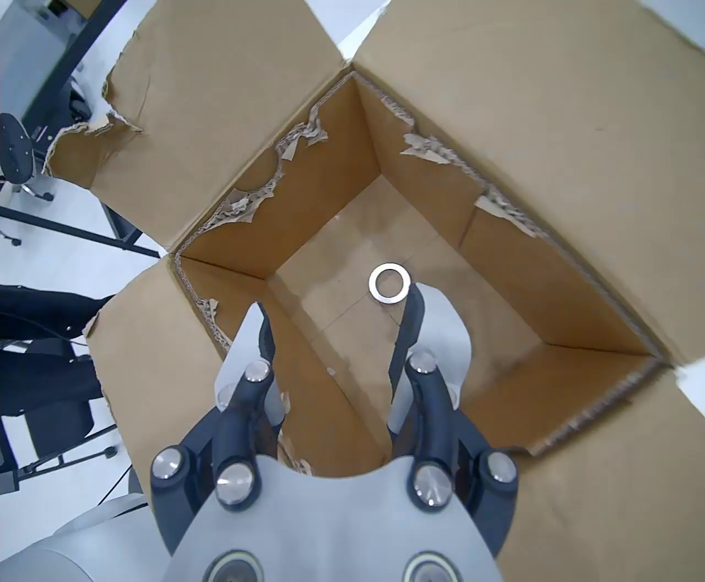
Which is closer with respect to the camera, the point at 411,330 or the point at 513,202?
the point at 411,330

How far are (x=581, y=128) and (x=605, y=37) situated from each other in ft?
0.21

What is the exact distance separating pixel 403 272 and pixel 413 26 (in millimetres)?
230

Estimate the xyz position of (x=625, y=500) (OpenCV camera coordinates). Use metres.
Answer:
(0.153, 0.117, 0.132)

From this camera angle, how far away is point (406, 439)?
7.2 cm

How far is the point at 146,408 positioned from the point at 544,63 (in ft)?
1.26

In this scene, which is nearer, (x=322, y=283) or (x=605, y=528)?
(x=605, y=528)

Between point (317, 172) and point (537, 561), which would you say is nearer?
point (537, 561)

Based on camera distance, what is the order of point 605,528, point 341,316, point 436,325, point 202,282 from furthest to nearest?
point 341,316 > point 202,282 > point 605,528 > point 436,325

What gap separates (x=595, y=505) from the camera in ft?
0.45

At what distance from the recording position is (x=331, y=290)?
14.21 inches

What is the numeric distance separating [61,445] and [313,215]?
108.0cm

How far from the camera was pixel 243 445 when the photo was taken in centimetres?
6.5

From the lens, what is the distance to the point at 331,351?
1.159 ft

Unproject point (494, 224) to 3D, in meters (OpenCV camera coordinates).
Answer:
(0.110, -0.048, 0.200)

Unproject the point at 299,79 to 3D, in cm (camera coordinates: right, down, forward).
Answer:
(-4.0, -16.6, 20.5)

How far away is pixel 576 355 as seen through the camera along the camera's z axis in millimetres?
217

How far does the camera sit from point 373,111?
0.23 m

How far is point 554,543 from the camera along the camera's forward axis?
139 mm

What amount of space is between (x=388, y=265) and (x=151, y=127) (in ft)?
0.88

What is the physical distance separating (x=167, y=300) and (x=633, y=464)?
344mm

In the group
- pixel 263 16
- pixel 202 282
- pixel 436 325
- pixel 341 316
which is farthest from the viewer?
pixel 341 316

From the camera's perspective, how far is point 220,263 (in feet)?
0.99
